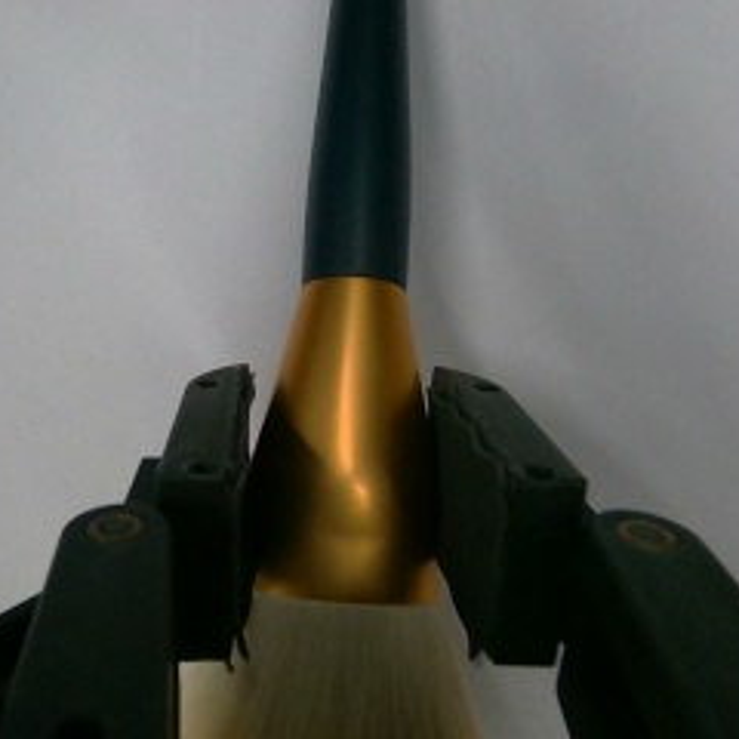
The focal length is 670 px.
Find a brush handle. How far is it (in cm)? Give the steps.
Position in the image: (358, 207)
Edge pixels: (316, 140), (408, 143)
Span in pixels = √((408 - 316)² + (143 - 140)²) = 92 px
Physical span ≈ 1.3 cm
Distance = focal length · physical span / span in pixels = 670 · 1.3 / 92 = 9.5 cm
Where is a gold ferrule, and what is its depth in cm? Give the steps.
Position in the image: (340, 488)
Edge pixels: (341, 278), (341, 598)
Span in pixels = 598 - 278 = 320 px
Physical span ≈ 4.0 cm
Distance = focal length · physical span / span in pixels = 670 · 4.0 / 320 = 8.4 cm
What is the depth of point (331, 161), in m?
0.09
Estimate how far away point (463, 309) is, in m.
0.13
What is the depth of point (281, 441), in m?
0.09
